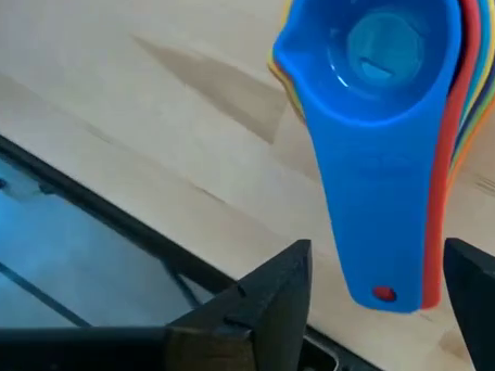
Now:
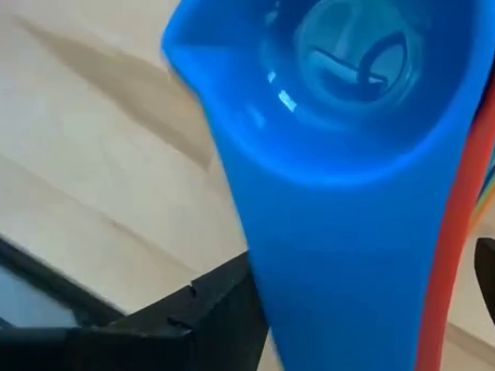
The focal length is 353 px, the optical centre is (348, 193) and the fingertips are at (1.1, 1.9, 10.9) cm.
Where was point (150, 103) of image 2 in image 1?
[232, 97]
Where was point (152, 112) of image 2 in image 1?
[233, 103]
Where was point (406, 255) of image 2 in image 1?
[418, 173]
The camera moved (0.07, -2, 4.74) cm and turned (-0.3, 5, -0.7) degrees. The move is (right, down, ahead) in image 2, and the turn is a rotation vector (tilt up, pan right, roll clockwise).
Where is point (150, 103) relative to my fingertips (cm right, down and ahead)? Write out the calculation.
Same point in image 1: (232, 97)
Lens distortion: small
With the camera's turn undone = (232, 97) rotated by (0.3, -5, 0.7) degrees = (198, 90)
Disparity in x = 198 - 150 = 48 px
Pixels from centre = 198 - 348 = -150 px
Depth = (focal length × move right - pixels from centre × move ahead) / disparity = (353 × 0.07 - (-150) × 4.74) / 48 = (24.71 - (-711)) / 48 = 735.71 / 48 = 15.3 cm
Right of the camera = (x - centre x) × depth / focal length = (150 - 348) × 15.3 / 353 = -8.6 cm
Down from the camera = (y - centre y) × depth / focal length = (103 - 193) × 15.3 / 353 = -3.9 cm
From the fingertips = (right, down, depth) - fingertips = (-8.6, -3.9, 15.3) - (1.1, 1.9, 10.9) = (-9.7, -5.8, 4.4) cm
Between the fingers? no
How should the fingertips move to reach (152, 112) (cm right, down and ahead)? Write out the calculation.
Same point in image 1: (233, 103)
Lens distortion: small
With the camera's turn undone = (233, 103) rotated by (0.3, -5, 0.7) degrees = (199, 96)
Disparity in x = 199 - 152 = 47 px
Pixels from centre = 199 - 348 = -149 px
Depth = (focal length × move right - pixels from centre × move ahead) / disparity = (353 × 0.07 - (-149) × 4.74) / 47 = (24.71 - (-706.26)) / 47 = 730.97 / 47 = 15.6 cm
Right of the camera = (x - centre x) × depth / focal length = (152 - 348) × 15.6 / 353 = -8.7 cm
Down from the camera = (y - centre y) × depth / focal length = (112 - 193) × 15.6 / 353 = -3.6 cm
From the fingertips = (right, down, depth) - fingertips = (-8.7, -3.6, 15.6) - (1.1, 1.9, 10.9) = (-9.8, -5.5, 4.7) cm
Between the fingers? no
